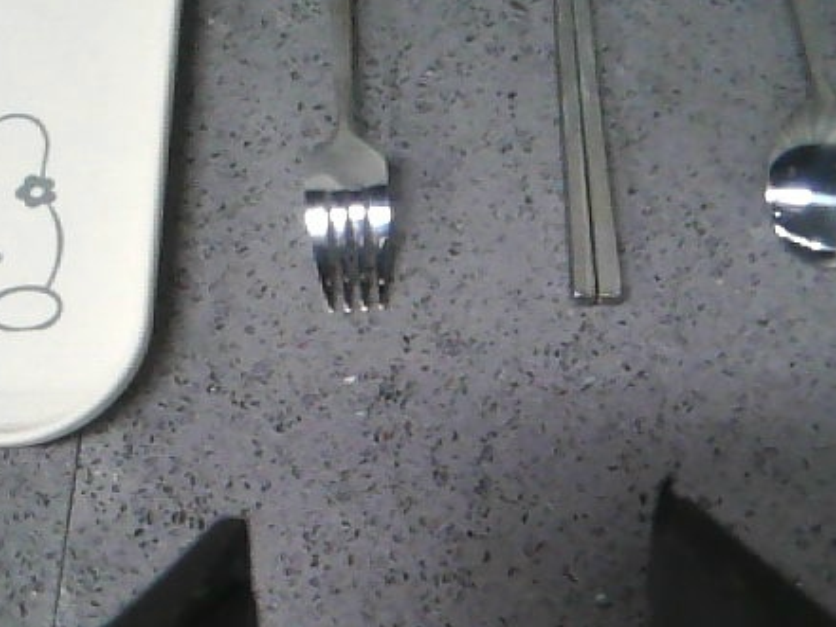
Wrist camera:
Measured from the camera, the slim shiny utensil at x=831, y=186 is 26 cm away.
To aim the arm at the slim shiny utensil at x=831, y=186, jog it 11 cm right and 1 cm up.
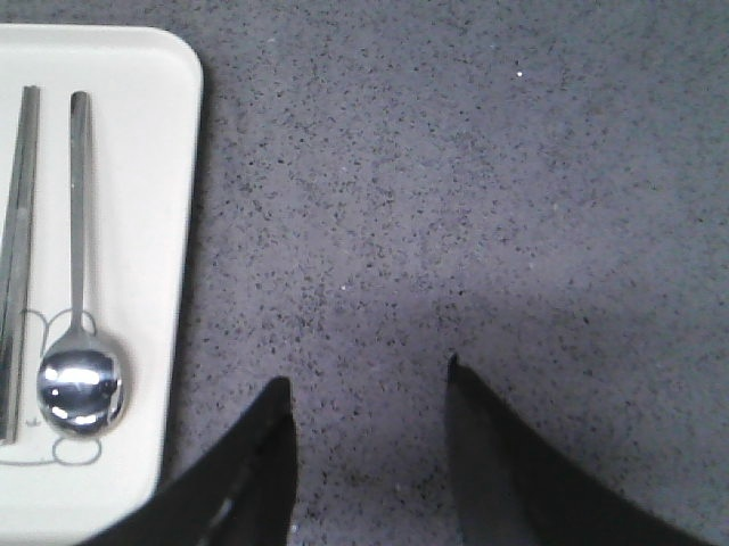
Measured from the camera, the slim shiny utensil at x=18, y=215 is 28 cm away.
